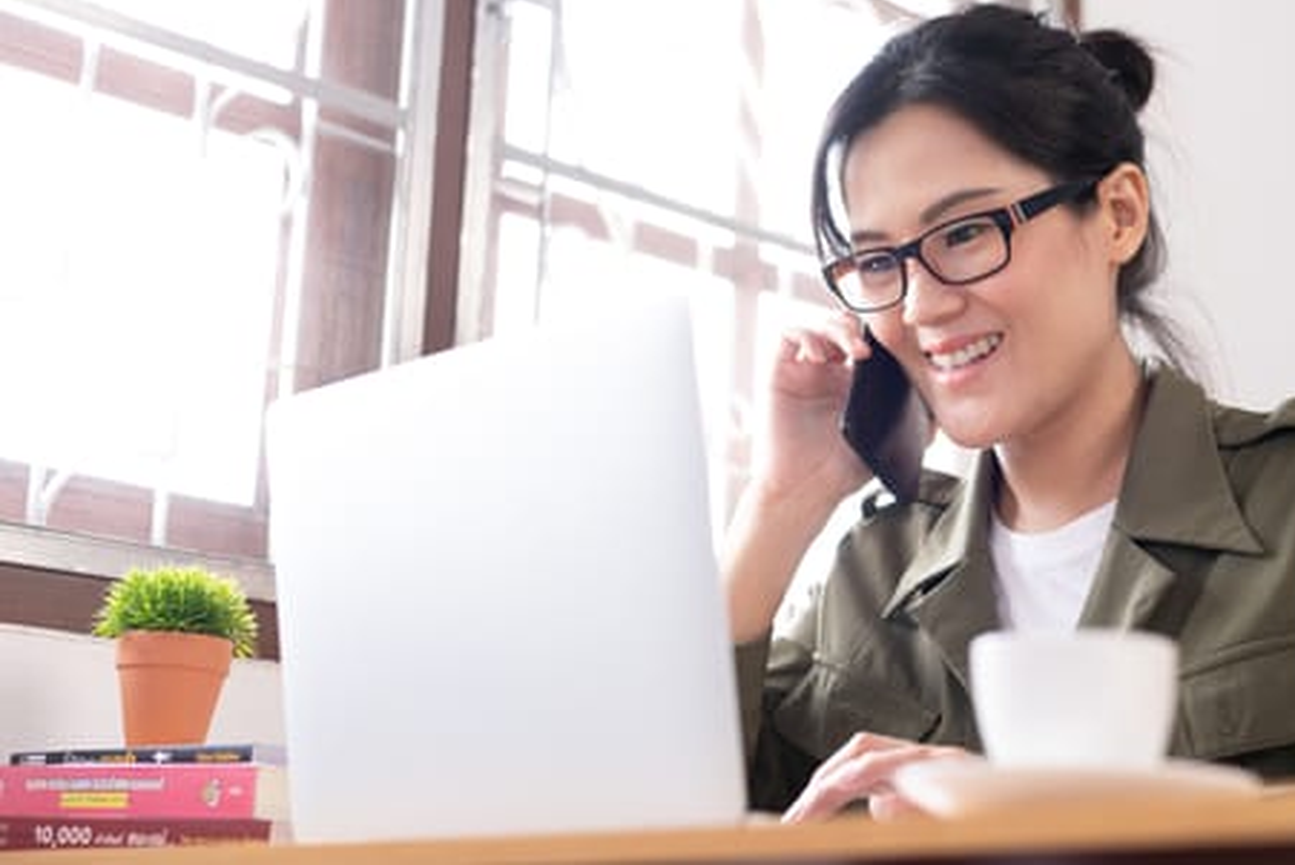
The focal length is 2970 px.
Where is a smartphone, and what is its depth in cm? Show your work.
Location: (885, 421)
Edge pixels: (865, 331), (905, 501)
Span in the image = √((905 − 865)² + (501 − 331)²) = 175 px
True span ≈ 11.4 cm
Distance = focal length × true span ÷ span in the image = 2970 × 11.4 ÷ 175 = 193.5 cm
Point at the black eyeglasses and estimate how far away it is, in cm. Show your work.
Location: (943, 251)
Edge pixels: (837, 294), (1095, 188)
Span in the image = √((1095 − 837)² + (294 − 188)²) = 279 px
True span ≈ 17.5 cm
Distance = focal length × true span ÷ span in the image = 2970 × 17.5 ÷ 279 = 186.3 cm
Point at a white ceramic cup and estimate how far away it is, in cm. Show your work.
Location: (1075, 699)
Edge pixels: (971, 696), (1175, 699)
Span in the image = √((1175 − 971)² + (699 − 696)²) = 204 px
True span ≈ 7.7 cm
Distance = focal length × true span ÷ span in the image = 2970 × 7.7 ÷ 204 = 112.1 cm
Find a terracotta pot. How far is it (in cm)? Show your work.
Location: (170, 685)
Edge pixels: (145, 745), (190, 636)
Span in the image = √((190 − 145)² + (745 − 636)²) = 118 px
True span ≈ 7.5 cm
Distance = focal length × true span ÷ span in the image = 2970 × 7.5 ÷ 118 = 188.8 cm
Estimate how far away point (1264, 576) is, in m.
1.74
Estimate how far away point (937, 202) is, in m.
1.86
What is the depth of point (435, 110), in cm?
237.9
